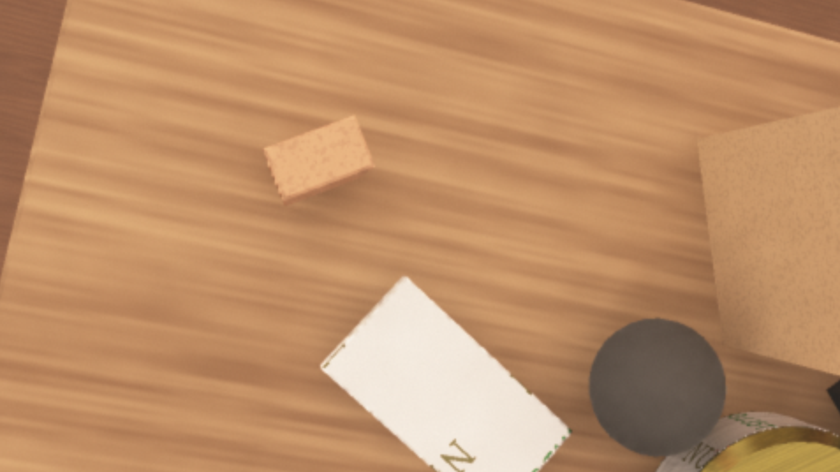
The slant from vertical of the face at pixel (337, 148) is 90°.
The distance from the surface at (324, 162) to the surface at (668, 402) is 12.2cm.
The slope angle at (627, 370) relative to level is 50°.
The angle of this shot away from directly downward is 7°.
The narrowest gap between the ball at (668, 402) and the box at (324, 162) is 9.2cm.
